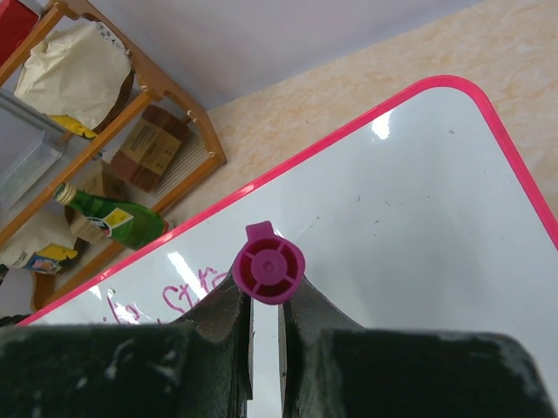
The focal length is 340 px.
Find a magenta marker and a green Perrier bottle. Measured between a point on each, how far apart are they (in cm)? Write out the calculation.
Magenta marker: pixel (268, 266), depth: about 8.8 cm
Green Perrier bottle: pixel (128, 222), depth: about 49.6 cm
Difference across the image: about 21.7 cm
Depth difference = 49.6 - 8.8 = 40.8 cm
Straight-line distance = sqrt(difference across the image^2 + depth difference^2) = sqrt(21.7^2 + 40.8^2) = 46.2 cm
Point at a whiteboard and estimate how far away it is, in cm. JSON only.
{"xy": [415, 212], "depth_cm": 18.8}
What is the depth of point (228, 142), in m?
0.61
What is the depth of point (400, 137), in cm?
18.4
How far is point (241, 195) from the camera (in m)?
0.21
